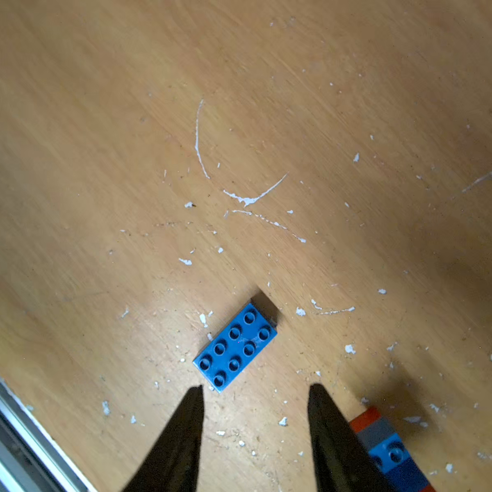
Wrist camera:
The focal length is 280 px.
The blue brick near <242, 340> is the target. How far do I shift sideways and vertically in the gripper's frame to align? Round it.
Left by 1cm and down by 7cm.
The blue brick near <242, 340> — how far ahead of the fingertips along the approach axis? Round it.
10cm.
